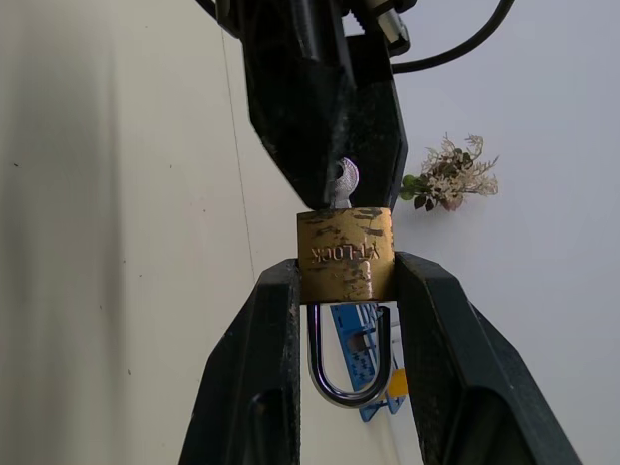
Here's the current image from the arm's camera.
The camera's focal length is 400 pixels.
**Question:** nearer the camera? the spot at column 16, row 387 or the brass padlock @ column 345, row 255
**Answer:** Should be the brass padlock @ column 345, row 255.

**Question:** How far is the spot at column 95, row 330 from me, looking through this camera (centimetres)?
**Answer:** It's roughly 19.2 centimetres from the lens.

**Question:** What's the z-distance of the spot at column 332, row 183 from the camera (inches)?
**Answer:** Somewhere near 4.2 inches.

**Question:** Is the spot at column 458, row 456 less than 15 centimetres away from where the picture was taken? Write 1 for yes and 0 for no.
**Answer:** 1

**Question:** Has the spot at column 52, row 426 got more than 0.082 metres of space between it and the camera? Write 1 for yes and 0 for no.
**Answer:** 1

